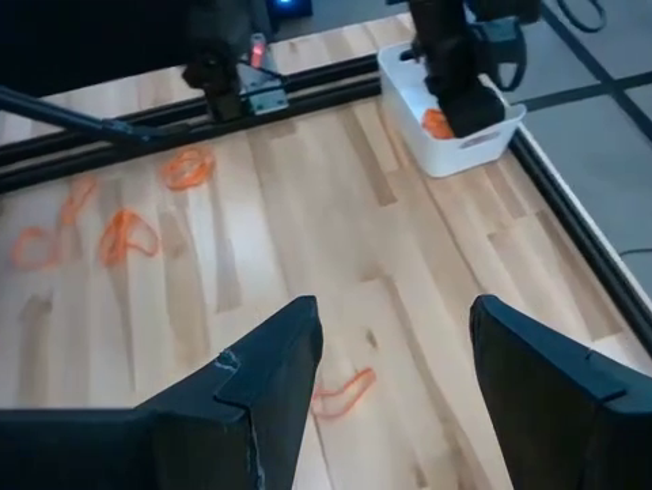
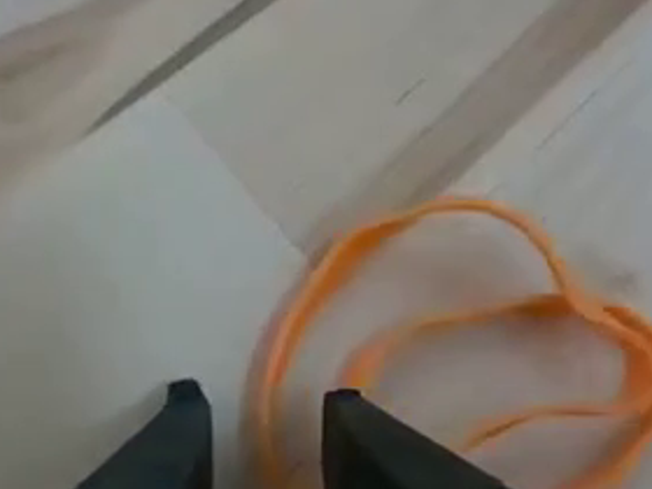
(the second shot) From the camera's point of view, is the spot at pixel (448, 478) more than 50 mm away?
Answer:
Yes.
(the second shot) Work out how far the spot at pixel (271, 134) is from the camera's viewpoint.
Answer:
123 mm.
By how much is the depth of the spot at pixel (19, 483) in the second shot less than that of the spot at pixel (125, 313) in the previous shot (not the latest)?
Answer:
443 mm.
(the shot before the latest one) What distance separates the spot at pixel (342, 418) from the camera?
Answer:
451 mm.
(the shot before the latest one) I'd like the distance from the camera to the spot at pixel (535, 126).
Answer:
1739 mm.
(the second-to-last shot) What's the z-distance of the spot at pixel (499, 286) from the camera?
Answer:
506 mm.
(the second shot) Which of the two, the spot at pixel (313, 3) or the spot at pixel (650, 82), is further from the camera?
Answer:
The spot at pixel (650, 82).
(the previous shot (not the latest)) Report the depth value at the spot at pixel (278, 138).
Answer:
661 mm.
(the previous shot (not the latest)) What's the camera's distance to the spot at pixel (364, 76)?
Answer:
701 mm.
